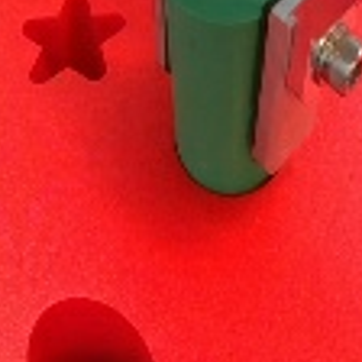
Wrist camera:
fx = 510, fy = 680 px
The star seen at x=75, y=33 or the spot at pixel x=276, y=69: which one is farther away from the camera? Between the star seen at x=75, y=33 and the spot at pixel x=276, y=69, the more distant from the lens is the star seen at x=75, y=33.
The spot at pixel x=334, y=46 or the spot at pixel x=295, y=289: which one is farther away from the camera? Between the spot at pixel x=334, y=46 and the spot at pixel x=295, y=289, the more distant from the lens is the spot at pixel x=295, y=289.
The spot at pixel x=350, y=69 or the spot at pixel x=337, y=108: which one is farther away from the camera? Between the spot at pixel x=350, y=69 and the spot at pixel x=337, y=108, the more distant from the lens is the spot at pixel x=337, y=108.
The spot at pixel x=224, y=43 or the spot at pixel x=324, y=150: which one is farther away from the camera? Between the spot at pixel x=224, y=43 and the spot at pixel x=324, y=150, the more distant from the lens is the spot at pixel x=324, y=150.
How far from the star seen at x=75, y=33 is the spot at pixel x=324, y=150? The distance separating the spot at pixel x=324, y=150 and the star seen at x=75, y=33 is roughly 0.102 m.
